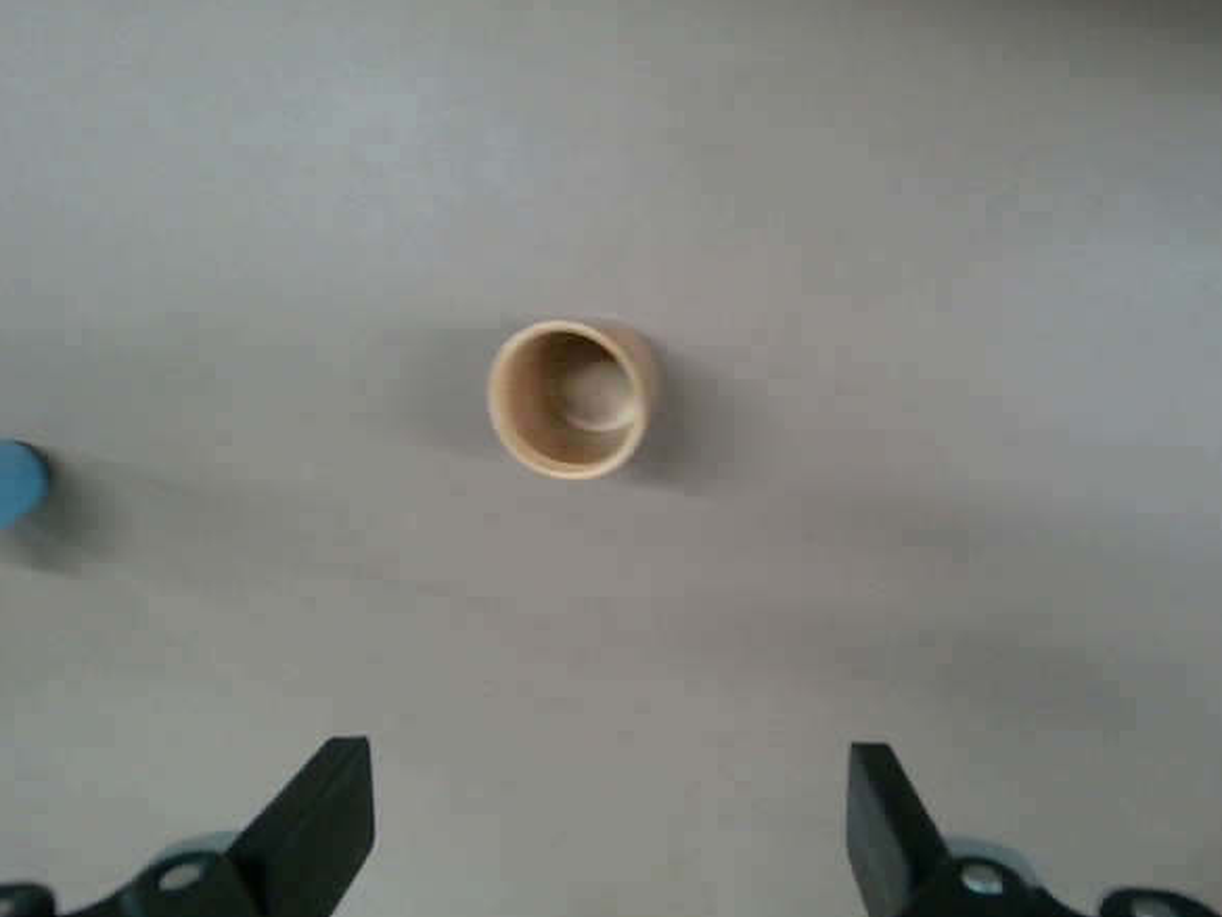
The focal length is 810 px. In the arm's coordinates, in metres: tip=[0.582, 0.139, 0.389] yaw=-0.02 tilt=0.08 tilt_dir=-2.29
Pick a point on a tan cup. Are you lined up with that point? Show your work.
Tan cup: pixel (572, 390)
Spot straight below the gripper: (678, 454)
Offset right in the picture ≈ -0.069 m
Offset up in the picture ≈ 0.045 m
Picture right, in the arm's axes = (cos(yaw), sin(yaw)) = (cos(-0.02), sin(-0.02)) = (1.000, -0.020)
Picture up, in the arm's axes = (-sin(yaw), cos(yaw)) = (0.020, 1.000)
Move = offset right × picture right + offset up × picture up = -0.069 × (1.000, -0.020) + 0.045 × (0.020, 1.000) = (-0.068, 0.046) m
Goal = tip + move = (0.582, 0.139) + (-0.068, 0.046) = (0.514, 0.185) m
Distance to move = √((-0.068)² + 0.046²) = 0.082 m
Lined up (within 0.02 m)? 0.082 ≥ 0.02, so no
